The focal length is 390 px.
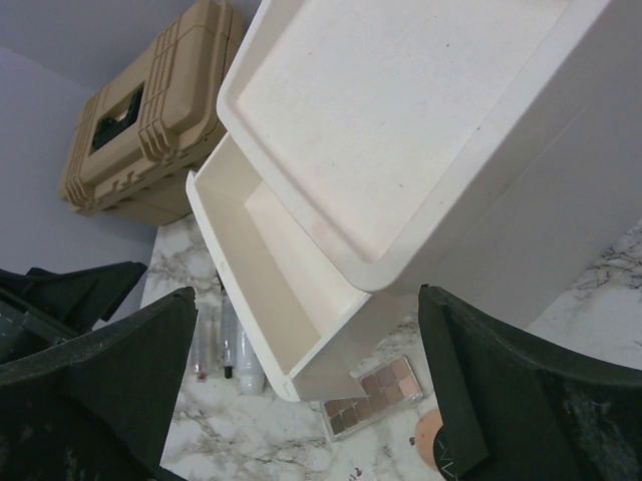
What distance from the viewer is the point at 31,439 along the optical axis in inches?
2.57

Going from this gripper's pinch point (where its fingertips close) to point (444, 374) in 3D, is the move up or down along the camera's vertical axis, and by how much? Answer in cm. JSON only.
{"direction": "down", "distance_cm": 2.1}

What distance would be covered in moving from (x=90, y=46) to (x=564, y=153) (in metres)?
0.831

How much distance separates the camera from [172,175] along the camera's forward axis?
645 millimetres

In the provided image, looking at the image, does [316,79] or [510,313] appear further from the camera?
[510,313]

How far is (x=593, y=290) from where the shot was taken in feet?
1.165

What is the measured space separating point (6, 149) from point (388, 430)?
2.733 ft

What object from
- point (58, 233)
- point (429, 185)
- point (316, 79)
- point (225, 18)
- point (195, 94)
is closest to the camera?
point (429, 185)

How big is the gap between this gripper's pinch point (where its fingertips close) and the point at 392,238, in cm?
8.3

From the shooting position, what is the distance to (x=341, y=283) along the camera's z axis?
33.1cm

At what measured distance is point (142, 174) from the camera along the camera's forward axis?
0.603 m

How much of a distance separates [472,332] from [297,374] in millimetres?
177

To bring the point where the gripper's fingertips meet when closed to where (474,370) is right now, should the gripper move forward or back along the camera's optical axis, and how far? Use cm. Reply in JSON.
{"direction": "back", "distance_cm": 5.3}

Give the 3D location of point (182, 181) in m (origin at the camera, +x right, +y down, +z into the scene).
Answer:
(-0.242, -0.105, 0.669)

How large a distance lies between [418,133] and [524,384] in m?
0.177

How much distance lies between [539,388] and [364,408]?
0.425 metres

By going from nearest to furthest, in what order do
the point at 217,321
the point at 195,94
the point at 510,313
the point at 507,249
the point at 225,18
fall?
1. the point at 507,249
2. the point at 510,313
3. the point at 195,94
4. the point at 225,18
5. the point at 217,321

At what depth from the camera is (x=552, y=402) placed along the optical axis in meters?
0.063

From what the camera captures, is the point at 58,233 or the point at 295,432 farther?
the point at 58,233

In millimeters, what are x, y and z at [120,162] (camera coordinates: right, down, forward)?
(-318, -126, 611)

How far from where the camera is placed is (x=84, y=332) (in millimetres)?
361

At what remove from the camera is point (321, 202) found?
259 mm

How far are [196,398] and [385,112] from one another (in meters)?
0.590

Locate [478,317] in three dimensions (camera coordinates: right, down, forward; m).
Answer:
(0.042, 0.020, 0.106)

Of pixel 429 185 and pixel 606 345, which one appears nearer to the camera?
pixel 429 185

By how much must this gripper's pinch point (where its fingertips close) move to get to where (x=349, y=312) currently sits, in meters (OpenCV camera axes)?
(0.021, 0.022, 0.090)

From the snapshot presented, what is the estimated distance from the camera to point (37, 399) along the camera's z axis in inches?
2.62
